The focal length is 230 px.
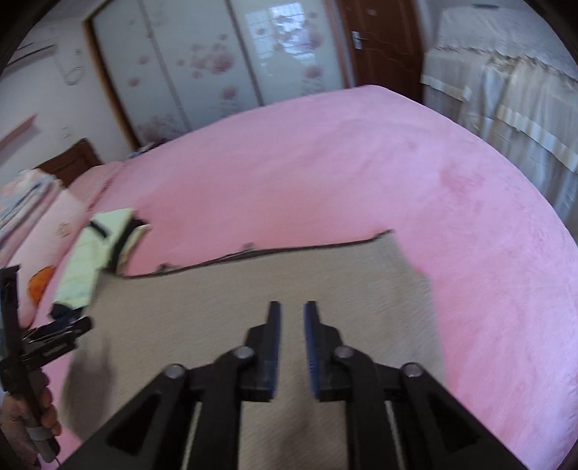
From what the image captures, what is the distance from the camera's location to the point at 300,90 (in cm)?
158.2

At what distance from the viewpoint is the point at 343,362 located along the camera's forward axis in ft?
0.23

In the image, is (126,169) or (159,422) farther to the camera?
(126,169)

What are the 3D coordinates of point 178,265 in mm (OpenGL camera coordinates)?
(-189, -50, -354)

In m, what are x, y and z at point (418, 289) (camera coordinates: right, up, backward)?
(0.135, -0.055, -0.206)

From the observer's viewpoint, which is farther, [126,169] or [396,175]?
[126,169]

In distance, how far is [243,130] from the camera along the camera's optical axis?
84.6cm

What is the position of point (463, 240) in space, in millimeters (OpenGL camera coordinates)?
(232, -3, -239)

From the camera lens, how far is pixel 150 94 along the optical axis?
4.904 ft

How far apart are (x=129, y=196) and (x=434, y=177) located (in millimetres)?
991

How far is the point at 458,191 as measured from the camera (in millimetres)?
301

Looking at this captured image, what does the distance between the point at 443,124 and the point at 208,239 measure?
2.216ft

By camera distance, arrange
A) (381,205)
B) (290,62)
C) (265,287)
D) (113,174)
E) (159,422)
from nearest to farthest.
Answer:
(159,422) < (265,287) < (381,205) < (113,174) < (290,62)

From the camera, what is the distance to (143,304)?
298mm

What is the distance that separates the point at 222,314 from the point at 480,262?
0.33 metres

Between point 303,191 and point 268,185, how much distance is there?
8.6 cm

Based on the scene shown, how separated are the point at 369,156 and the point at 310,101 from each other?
0.71 metres

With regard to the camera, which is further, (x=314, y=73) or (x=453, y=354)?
(x=314, y=73)

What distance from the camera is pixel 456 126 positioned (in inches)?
18.40

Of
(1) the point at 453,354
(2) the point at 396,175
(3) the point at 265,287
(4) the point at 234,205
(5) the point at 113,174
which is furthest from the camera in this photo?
(5) the point at 113,174

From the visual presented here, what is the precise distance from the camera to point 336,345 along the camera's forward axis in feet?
0.28

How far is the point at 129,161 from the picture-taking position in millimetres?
1348

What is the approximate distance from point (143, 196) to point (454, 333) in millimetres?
875
